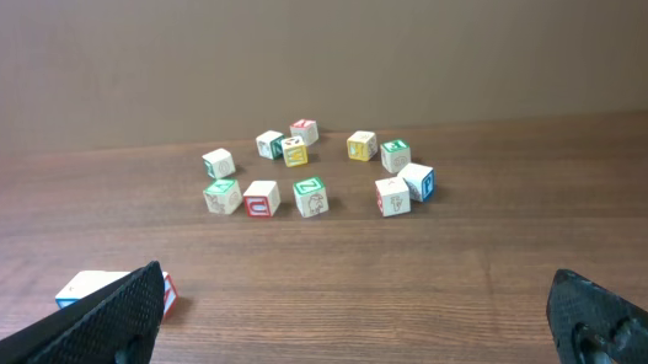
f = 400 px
How far is the football cube at (416, 174) in front of your fingers, counting only the gripper's forward direction? Measure in meters. Use a full sentence.

Only counting the approach direction, the football cube at (416, 174) is forward of the fingertip plane by 0.316 meters.

Where does the green-and-white cube at (309, 187) sit laterally compared with the fingertips? Measure in meters. Use a full sentence.

Seen from the wrist camera, the green-and-white cube at (309, 187) is offset from the fingertips by 0.054 meters to the left.

left or right of the jaws: the football cube at (416, 174)
Use a full sentence.

In this image, the football cube at (416, 174) sits on the gripper's right.

How much more forward travel do the fingers need to be level with the green-and-white cube at (309, 187)? Measure in meters. Use a full sentence.

In the pointing direction, the distance still to close between the jaws and the green-and-white cube at (309, 187) is 0.309 meters.

